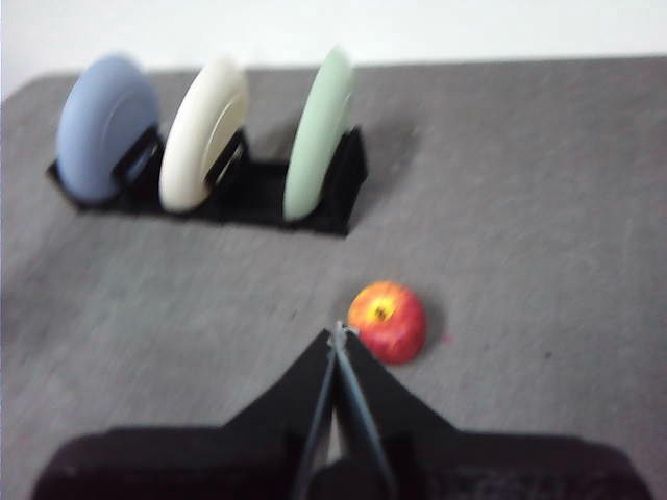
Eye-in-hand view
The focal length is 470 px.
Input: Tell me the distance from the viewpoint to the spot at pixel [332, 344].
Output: Estimated at 4.3 inches.
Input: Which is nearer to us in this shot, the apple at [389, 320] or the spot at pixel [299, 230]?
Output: The closer one is the apple at [389, 320].
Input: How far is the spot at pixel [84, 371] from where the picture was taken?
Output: Depth: 19.4 inches.
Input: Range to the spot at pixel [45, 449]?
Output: Approximately 17.4 inches.
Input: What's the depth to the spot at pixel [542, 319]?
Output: About 17.6 inches from the camera.
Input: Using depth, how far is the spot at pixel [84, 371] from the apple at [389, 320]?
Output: The distance is about 12.9 inches.
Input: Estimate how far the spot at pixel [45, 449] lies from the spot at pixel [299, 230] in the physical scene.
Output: The distance is about 13.3 inches.
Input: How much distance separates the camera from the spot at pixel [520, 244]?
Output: Its depth is about 20.0 inches.
